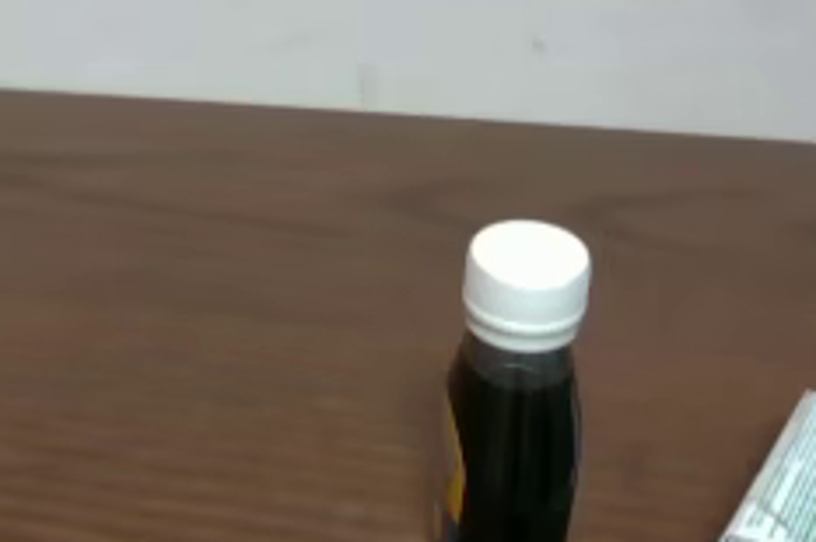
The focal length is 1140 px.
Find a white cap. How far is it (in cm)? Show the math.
Pixel: (523, 260)
Endpoints: (518, 351), (534, 223)
Size in the image = sqrt((534 - 518)^2 + (351 - 223)^2) = 129 px
Real size ≈ 3.2 cm
Depth = focal length * real size / size in the image = 1140 * 3.2 / 129 = 28.3 cm
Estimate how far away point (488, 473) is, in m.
0.288
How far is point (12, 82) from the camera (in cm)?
63.2
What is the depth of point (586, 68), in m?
0.593
